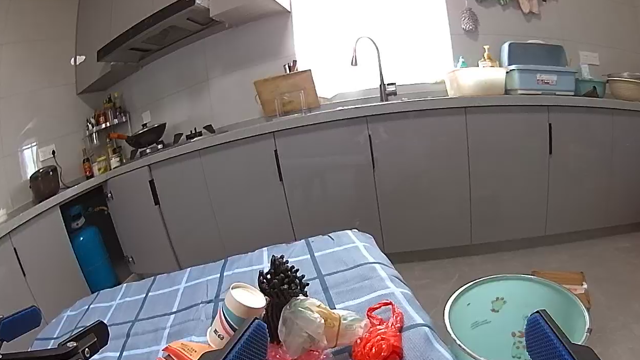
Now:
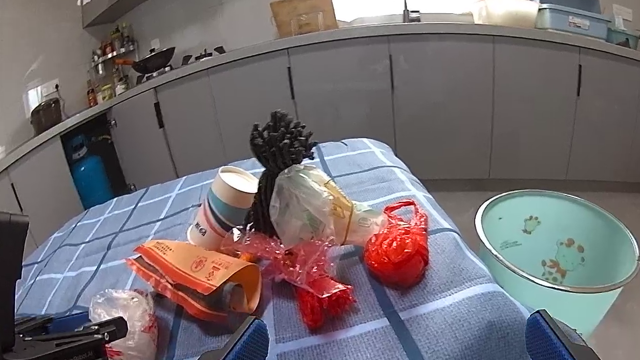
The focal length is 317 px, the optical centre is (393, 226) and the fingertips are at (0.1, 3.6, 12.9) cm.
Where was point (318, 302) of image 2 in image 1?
out of view
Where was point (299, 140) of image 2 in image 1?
[295, 283]
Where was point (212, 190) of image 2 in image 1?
[224, 302]
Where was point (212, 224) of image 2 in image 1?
[228, 331]
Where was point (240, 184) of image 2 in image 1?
[249, 300]
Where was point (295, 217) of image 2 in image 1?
[297, 336]
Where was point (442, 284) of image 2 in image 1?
out of view
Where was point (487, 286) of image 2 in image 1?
out of view
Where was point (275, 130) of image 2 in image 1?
[276, 275]
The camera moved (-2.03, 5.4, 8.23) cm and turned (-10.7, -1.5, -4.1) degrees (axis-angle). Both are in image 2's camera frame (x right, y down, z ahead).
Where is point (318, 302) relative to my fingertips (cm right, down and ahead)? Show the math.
In image 1: out of view, so can't triangulate
Depth ≈ 22.9 cm
Right of the camera ≈ -5.6 cm
Down from the camera ≈ 5.7 cm
Offset = (right, down, depth) − fingertips = (-5.6, 5.7, 22.9) − (0.1, 3.6, 12.9) = (-5.7, 2.1, 10.0) cm
Between the fingers? no
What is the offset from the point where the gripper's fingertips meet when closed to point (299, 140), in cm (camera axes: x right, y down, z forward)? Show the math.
In image 1: (295, 283)
Lens distortion: too large to triangulate
Depth ≈ 21.7 cm
Right of the camera ≈ -6.8 cm
Down from the camera ≈ -6.3 cm
Offset = (right, down, depth) − fingertips = (-6.8, -6.3, 21.7) − (0.1, 3.6, 12.9) = (-6.9, -9.9, 8.8) cm
Between the fingers? no
